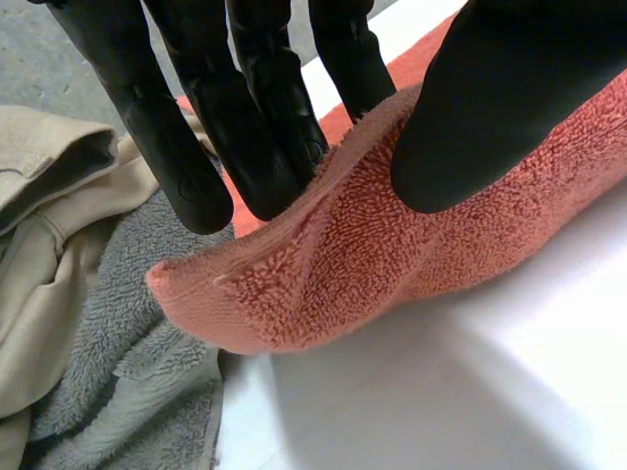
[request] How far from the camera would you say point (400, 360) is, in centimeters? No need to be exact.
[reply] Roughly 20cm.
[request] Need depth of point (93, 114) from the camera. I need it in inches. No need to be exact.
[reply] Roughly 24in.
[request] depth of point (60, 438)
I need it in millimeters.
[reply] Roughly 223mm.
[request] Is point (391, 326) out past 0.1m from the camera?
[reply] Yes.
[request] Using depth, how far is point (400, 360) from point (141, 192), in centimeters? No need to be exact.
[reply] Roughly 16cm.
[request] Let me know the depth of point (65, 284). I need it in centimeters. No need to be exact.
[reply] Roughly 21cm.
